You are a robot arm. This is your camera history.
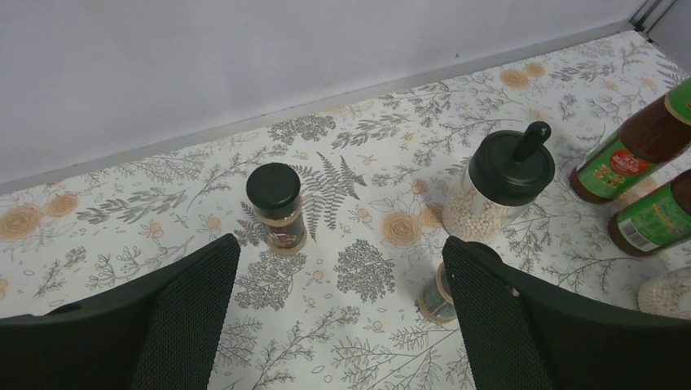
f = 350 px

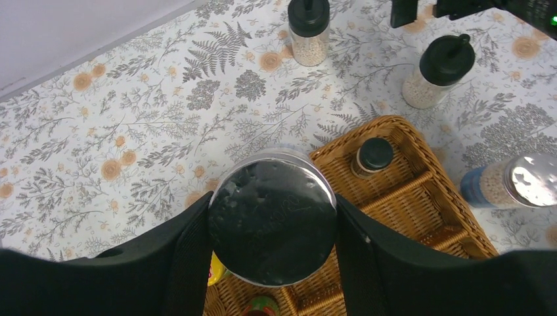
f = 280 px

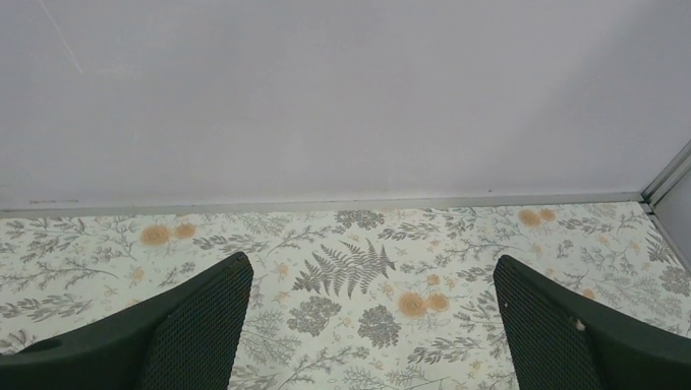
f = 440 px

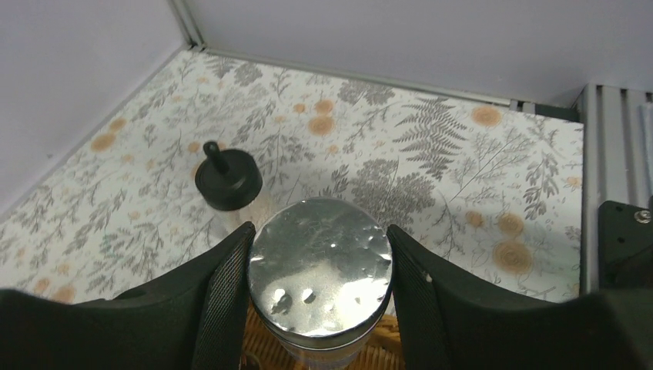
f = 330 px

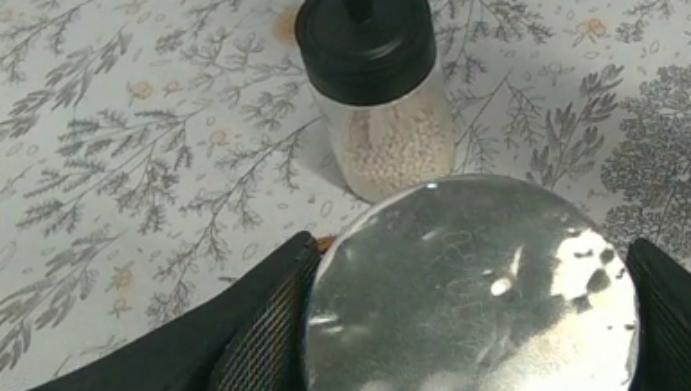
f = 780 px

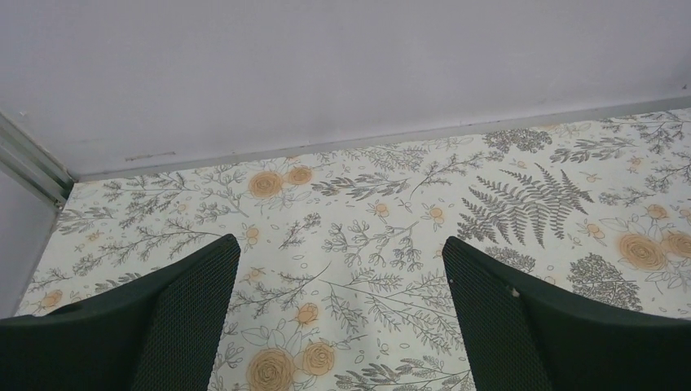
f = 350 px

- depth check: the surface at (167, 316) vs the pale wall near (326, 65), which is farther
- The farther one is the pale wall near (326, 65).
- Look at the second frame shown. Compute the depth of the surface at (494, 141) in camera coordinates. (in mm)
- The depth is 444 mm.
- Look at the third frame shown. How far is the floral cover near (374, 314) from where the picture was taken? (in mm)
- Somewhere near 607 mm.
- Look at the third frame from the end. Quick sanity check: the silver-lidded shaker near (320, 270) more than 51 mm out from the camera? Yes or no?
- yes
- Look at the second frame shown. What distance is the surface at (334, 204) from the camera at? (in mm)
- It's about 121 mm away.
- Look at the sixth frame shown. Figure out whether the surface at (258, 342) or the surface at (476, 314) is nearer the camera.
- Should be the surface at (476, 314).
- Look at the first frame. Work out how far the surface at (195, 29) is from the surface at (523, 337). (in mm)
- That's roughly 359 mm.
